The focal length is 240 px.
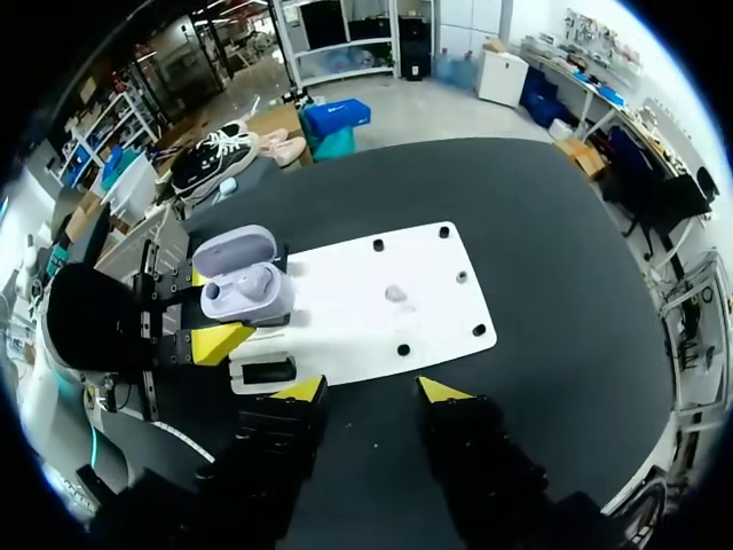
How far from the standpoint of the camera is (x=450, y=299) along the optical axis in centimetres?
24.7

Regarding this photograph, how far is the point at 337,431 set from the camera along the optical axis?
21.3cm

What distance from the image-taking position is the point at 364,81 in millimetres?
2108

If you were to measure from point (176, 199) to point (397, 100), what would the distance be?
217.3 cm

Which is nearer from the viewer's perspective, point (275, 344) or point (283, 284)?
point (283, 284)

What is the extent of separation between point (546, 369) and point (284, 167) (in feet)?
2.887

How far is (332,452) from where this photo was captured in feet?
0.671

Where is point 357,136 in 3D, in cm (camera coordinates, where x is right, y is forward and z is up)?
(-10.3, 156.9, 113.9)

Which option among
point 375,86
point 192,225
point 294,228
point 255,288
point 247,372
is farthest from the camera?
point 375,86

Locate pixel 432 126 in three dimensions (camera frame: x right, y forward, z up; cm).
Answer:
(48.5, 157.6, 128.7)

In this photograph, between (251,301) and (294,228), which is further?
(294,228)

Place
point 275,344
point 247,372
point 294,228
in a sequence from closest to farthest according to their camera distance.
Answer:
point 247,372 < point 275,344 < point 294,228

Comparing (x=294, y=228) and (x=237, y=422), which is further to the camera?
(x=294, y=228)

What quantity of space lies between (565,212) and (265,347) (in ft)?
1.565

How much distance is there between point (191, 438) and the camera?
210 mm

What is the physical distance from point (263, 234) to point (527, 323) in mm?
272

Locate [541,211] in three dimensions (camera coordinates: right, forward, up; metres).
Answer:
(0.260, 0.291, 0.117)

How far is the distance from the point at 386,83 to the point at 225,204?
9.294 ft

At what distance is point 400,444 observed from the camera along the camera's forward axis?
20.4 centimetres

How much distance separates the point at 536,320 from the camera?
0.234 metres

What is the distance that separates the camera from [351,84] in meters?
2.103

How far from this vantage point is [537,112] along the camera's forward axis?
1.487m

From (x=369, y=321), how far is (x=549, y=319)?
0.216 meters
